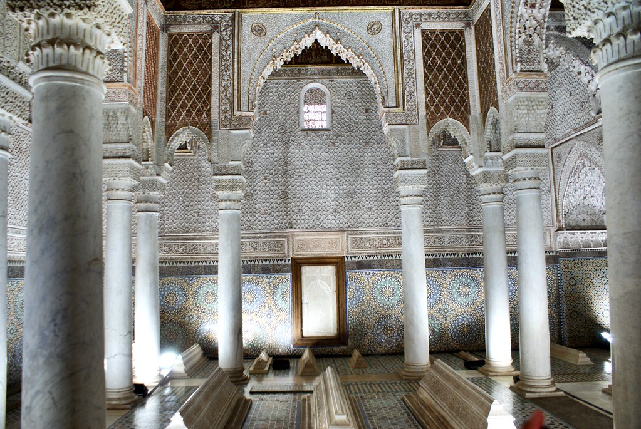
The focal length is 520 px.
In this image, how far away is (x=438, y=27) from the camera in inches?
301

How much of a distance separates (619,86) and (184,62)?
5.94 m

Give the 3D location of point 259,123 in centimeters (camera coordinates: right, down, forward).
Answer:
(-119, -176, 1017)

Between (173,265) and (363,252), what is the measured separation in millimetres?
3573

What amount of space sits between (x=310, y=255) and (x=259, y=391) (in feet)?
11.3

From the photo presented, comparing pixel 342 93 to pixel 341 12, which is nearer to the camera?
pixel 341 12

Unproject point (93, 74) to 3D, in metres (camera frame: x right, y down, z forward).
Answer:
(-1.41, -0.87, 3.25)

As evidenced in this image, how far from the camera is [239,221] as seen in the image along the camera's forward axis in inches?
306

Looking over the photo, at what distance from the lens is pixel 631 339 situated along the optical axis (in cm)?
298

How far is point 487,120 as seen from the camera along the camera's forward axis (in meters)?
7.24

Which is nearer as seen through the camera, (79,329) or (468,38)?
(79,329)

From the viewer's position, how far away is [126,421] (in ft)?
18.4

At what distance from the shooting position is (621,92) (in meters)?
3.13

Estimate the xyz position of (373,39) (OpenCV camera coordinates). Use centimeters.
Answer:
(76, -251, 751)

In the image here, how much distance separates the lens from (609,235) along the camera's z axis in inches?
127

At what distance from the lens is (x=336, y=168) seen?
10094 mm

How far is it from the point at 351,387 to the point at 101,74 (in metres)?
5.27

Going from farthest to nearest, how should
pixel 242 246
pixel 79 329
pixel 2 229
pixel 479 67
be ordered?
pixel 242 246, pixel 479 67, pixel 2 229, pixel 79 329

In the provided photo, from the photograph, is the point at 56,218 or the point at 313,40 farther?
the point at 313,40

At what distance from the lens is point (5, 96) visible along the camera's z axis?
14.3 feet

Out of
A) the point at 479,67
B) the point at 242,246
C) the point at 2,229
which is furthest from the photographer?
the point at 242,246

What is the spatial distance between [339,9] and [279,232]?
4231mm

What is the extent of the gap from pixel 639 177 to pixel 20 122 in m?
4.81
